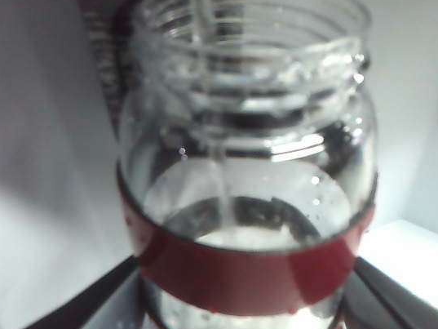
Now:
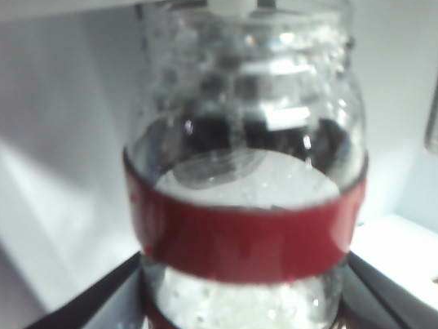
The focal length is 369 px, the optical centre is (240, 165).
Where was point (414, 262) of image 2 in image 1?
[427, 273]
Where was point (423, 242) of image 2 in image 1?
[436, 250]
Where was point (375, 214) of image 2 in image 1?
[381, 219]
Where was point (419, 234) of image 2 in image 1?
[431, 241]
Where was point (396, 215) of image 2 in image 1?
[404, 221]
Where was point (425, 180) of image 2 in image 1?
[437, 179]
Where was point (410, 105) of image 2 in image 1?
[421, 88]
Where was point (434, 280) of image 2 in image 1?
out of view
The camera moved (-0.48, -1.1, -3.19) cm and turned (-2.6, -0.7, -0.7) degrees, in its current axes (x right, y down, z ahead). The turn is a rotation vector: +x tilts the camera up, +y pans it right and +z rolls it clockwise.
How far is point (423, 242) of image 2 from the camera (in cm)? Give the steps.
In image 1: (436, 250)
Lens distortion: small
Without the rotation = (436, 250) rotated by (2.6, 0.7, 0.7) degrees = (439, 235)
Shift in x = 439 - 423 = 16 px
Pixels from centre = 439 - 240 = 199 px
Depth = (focal length * move right - pixels from centre * move ahead) / shift = (369 * (-0.48) - 199 * (-3.19)) / 16 = (-177.12 - (-634.81)) / 16 = 457.69 / 16 = 28.6 cm
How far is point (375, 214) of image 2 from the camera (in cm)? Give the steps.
In image 1: (381, 219)
Lens distortion: small
Without the rotation = (381, 219) rotated by (2.6, 0.7, 0.7) degrees = (385, 204)
Shift in x = 385 - 375 = 10 px
Pixels from centre = 385 - 240 = 145 px
Depth = (focal length * move right - pixels from centre * move ahead) / shift = (369 * (-0.48) - 145 * (-3.19)) / 10 = (-177.12 - (-462.55)) / 10 = 285.43 / 10 = 28.5 cm
